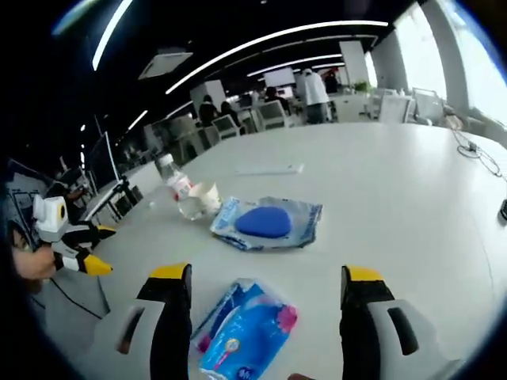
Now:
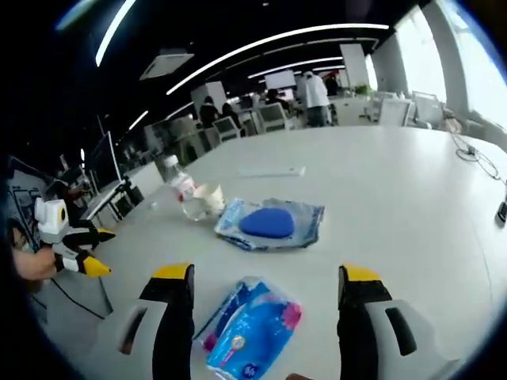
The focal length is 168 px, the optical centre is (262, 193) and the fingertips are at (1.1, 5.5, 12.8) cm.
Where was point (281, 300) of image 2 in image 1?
[276, 302]
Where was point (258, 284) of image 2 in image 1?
[252, 286]
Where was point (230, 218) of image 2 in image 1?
[225, 217]
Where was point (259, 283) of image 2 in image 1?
[253, 285]
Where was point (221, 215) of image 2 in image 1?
[217, 214]
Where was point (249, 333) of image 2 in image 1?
[243, 336]
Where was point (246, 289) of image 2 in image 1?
[241, 290]
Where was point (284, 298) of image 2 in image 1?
[279, 300]
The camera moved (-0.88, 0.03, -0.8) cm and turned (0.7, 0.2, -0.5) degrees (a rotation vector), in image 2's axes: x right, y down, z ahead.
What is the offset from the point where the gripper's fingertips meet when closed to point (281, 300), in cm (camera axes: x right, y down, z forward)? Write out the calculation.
Same point in image 1: (276, 302)
Lens distortion: too large to triangulate
Depth by eye ≈ 17.9 cm
Right of the camera ≈ 2.3 cm
Down from the camera ≈ 13.4 cm
Offset = (right, down, depth) - fingertips = (2.3, 13.4, 17.9) - (1.1, 5.5, 12.8) = (1.2, 7.9, 5.1) cm
Is that point where the fingertips would close? no
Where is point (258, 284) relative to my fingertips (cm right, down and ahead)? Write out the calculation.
Same point in image 1: (252, 286)
Lens distortion: too large to triangulate
Depth by eye ≈ 18.6 cm
Right of the camera ≈ -0.5 cm
Down from the camera ≈ 11.3 cm
Offset = (right, down, depth) - fingertips = (-0.5, 11.3, 18.6) - (1.1, 5.5, 12.8) = (-1.6, 5.8, 5.8) cm
Is that point where the fingertips would close? no
